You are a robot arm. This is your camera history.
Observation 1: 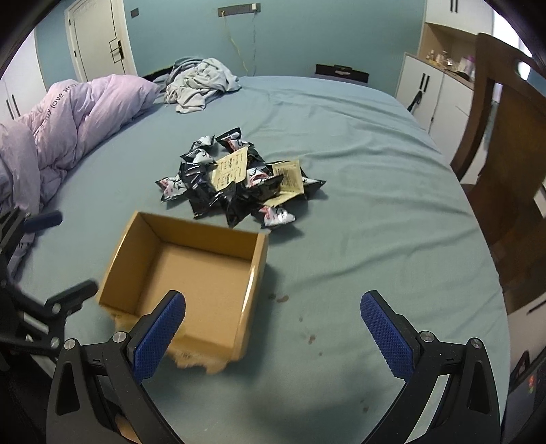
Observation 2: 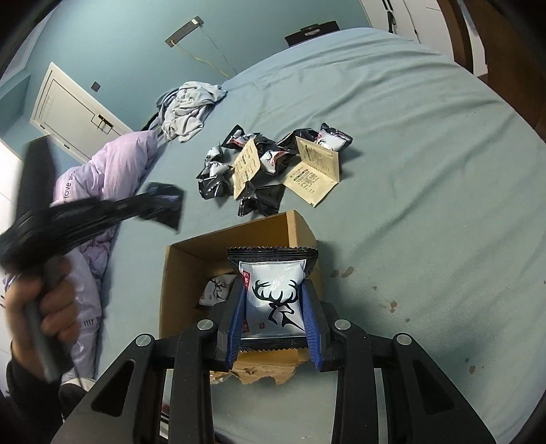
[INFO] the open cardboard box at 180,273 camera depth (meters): 0.251
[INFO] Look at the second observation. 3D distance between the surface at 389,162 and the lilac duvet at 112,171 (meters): 0.799
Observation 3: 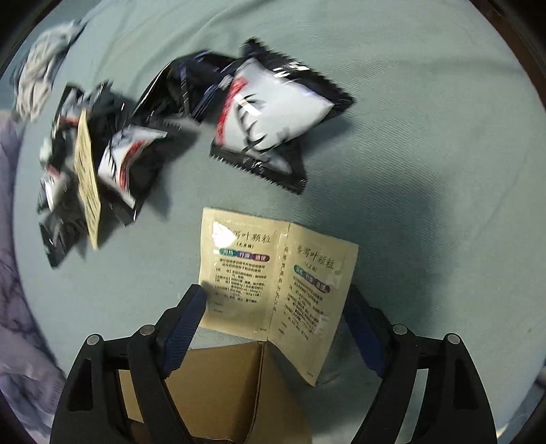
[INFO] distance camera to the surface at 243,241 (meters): 0.102
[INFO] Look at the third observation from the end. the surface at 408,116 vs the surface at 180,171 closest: surface at 180,171
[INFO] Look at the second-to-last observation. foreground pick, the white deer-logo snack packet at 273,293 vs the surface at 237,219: white deer-logo snack packet at 273,293
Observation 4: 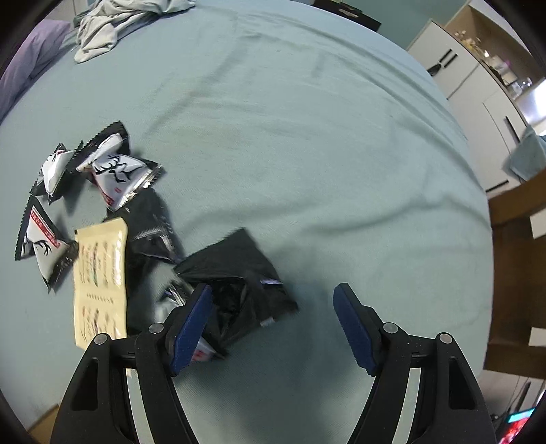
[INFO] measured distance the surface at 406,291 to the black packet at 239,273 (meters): 0.122
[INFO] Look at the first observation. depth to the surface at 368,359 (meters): 0.203
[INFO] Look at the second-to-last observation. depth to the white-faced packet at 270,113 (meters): 0.062
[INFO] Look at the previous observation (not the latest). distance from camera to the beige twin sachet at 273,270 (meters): 0.101
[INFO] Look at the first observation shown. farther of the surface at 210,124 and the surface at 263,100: surface at 263,100
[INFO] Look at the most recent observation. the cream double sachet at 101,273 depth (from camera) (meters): 0.068
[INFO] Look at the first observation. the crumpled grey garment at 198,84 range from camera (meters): 0.558
